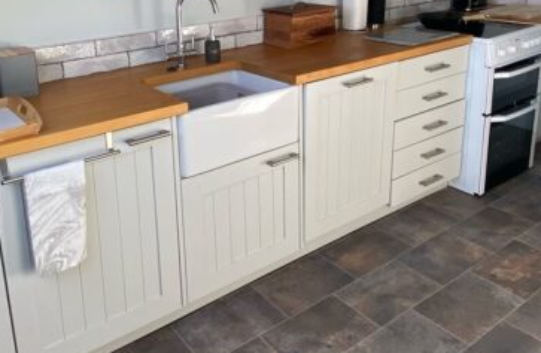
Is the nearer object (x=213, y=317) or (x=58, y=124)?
(x=58, y=124)

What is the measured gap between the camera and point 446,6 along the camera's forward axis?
3903 mm

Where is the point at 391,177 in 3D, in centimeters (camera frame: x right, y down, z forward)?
(59, 0, 288)

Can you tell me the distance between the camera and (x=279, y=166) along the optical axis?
2.29 m

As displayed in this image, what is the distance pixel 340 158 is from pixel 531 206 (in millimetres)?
1234

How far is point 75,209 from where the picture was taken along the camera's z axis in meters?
1.69

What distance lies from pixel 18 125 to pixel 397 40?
1.93m

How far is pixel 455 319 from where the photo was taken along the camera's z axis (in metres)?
2.30

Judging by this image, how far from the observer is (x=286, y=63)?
243 cm

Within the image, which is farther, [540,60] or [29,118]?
[540,60]

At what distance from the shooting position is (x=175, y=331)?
220 centimetres

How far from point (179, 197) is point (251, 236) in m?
0.42

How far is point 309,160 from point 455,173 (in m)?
1.21

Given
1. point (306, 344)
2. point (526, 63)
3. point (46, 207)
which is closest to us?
point (46, 207)

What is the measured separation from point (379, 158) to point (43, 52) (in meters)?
1.61

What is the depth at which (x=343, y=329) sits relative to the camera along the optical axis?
2229 mm

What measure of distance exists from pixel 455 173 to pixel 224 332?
1724mm

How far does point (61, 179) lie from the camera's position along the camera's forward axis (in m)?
1.64

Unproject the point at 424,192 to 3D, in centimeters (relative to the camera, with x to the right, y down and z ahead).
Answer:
(81, 7, 313)

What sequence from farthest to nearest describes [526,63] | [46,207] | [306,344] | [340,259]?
[526,63], [340,259], [306,344], [46,207]

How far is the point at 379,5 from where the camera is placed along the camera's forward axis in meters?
3.19

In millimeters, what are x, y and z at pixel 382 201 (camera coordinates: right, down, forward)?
(544, 114, 2890)
